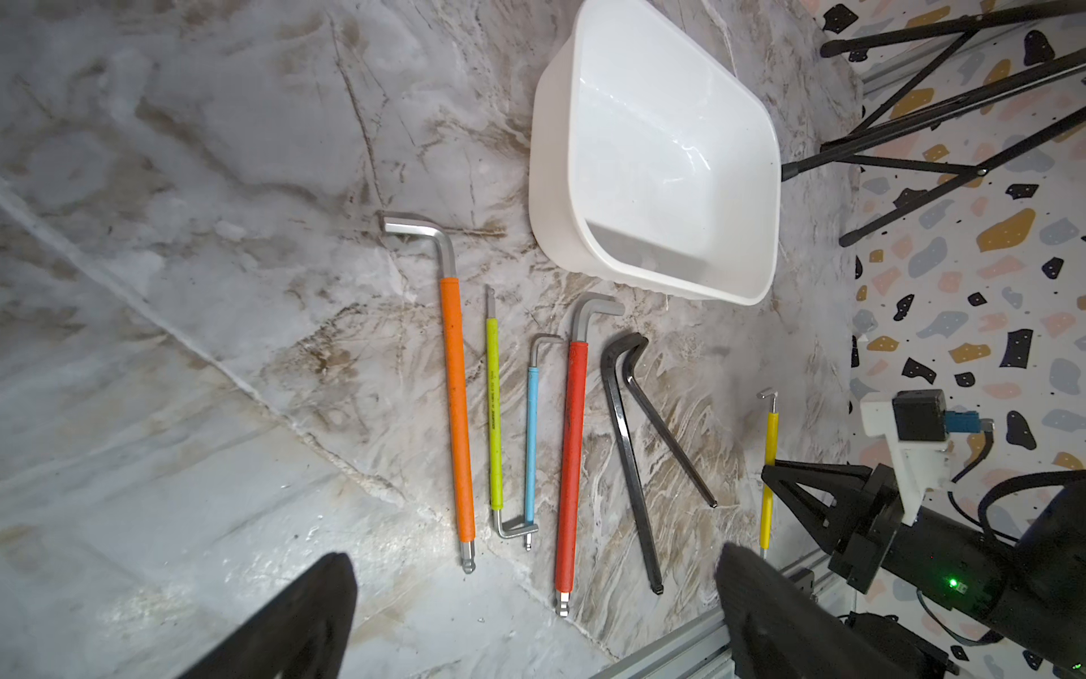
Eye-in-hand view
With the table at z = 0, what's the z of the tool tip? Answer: The drop is 154 mm.
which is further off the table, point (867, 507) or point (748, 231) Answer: Point (867, 507) is higher.
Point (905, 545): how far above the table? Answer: It's 152 mm up.
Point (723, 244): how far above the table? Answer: It's 19 mm up.
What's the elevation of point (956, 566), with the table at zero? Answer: Its height is 178 mm.
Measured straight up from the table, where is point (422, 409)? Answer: It's 0 mm up.
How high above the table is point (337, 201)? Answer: It's 0 mm up.
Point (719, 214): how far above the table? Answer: Its height is 15 mm.
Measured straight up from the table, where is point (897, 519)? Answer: It's 147 mm up.
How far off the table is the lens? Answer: It's 231 mm up.
